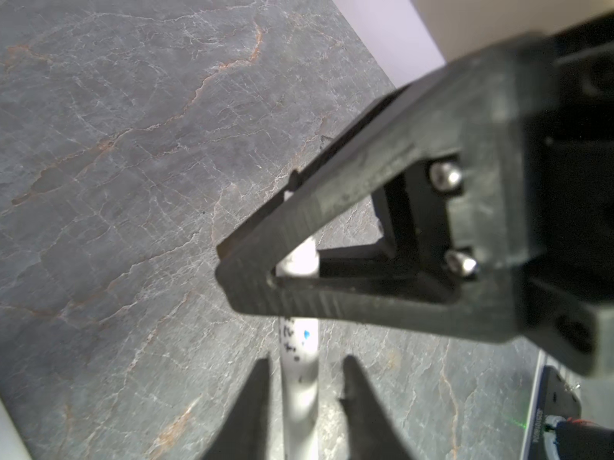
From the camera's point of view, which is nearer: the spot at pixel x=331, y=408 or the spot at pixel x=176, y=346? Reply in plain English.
The spot at pixel x=176, y=346 is nearer the lens.
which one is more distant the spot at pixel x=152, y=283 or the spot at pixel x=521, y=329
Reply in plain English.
The spot at pixel x=152, y=283 is farther.
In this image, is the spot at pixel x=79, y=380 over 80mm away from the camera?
Yep.
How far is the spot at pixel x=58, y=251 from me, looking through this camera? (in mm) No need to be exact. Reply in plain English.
The spot at pixel x=58, y=251 sits about 174mm away.
